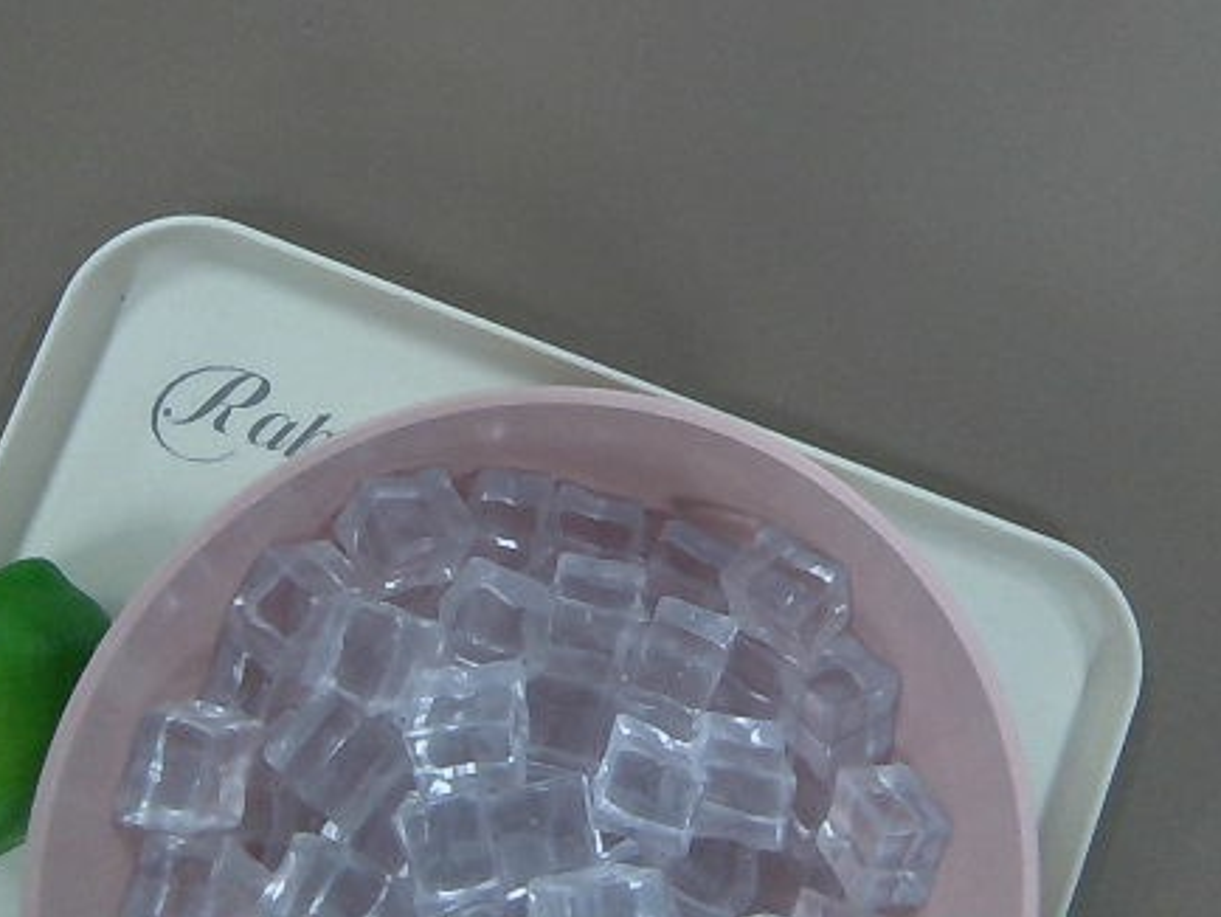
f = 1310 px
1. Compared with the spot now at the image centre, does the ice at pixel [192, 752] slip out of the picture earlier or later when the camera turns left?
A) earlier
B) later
B) later
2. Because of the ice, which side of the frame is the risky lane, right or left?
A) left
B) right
A) left
